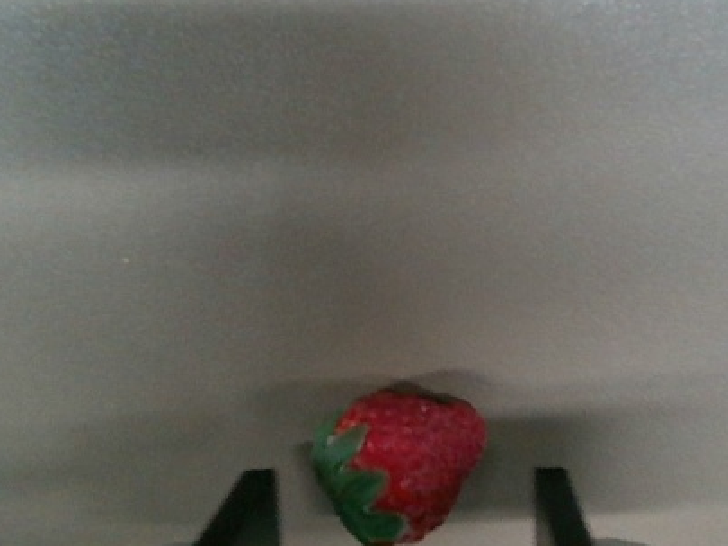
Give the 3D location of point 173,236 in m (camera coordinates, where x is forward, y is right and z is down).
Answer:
(0.150, -0.039, -0.008)

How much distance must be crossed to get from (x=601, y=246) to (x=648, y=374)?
0.03m

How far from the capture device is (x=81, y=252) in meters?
0.15

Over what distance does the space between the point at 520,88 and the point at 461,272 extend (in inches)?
1.57

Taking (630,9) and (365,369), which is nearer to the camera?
(630,9)

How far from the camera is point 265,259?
0.493 feet

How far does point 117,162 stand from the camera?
5.74 inches

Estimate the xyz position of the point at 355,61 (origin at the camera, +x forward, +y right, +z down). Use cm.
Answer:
(13.3, -0.2, -4.1)

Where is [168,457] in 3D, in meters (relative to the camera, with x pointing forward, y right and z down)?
(0.171, -0.045, 0.043)

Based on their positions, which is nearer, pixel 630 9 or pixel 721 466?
pixel 630 9

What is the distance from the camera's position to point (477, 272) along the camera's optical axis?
0.479 feet

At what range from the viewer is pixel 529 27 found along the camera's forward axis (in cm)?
12.7

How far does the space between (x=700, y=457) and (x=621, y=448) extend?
0.063 ft

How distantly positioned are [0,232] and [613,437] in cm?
14.1

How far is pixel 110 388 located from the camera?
16.6 cm

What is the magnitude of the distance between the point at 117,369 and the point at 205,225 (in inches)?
1.61

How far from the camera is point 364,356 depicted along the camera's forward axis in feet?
0.51

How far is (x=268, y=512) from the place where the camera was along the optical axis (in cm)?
15.6

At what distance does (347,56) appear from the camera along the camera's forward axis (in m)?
0.13

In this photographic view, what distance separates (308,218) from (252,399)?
1.80 inches
